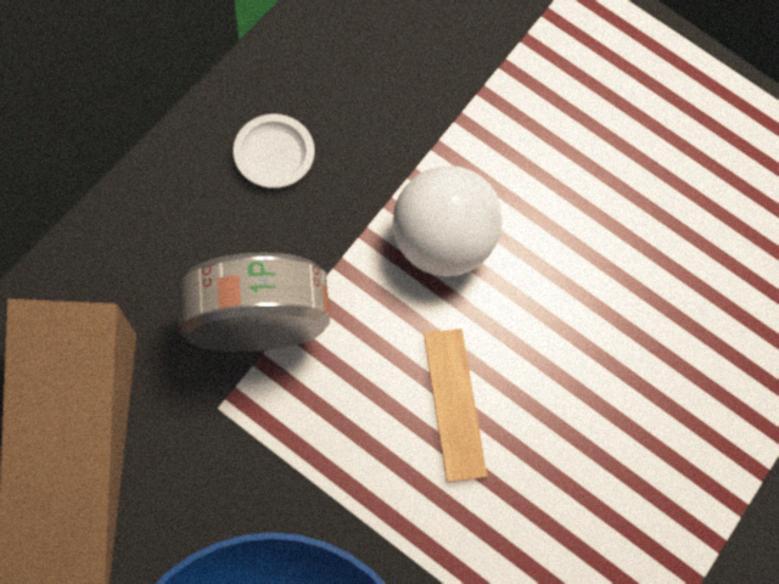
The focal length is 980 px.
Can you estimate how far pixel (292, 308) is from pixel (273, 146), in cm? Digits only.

15.3

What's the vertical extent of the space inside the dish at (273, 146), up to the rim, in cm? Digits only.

0.6

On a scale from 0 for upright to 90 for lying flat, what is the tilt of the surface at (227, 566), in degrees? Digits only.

33

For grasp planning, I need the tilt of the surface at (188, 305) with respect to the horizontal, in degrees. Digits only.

57

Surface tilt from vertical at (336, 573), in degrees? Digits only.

33

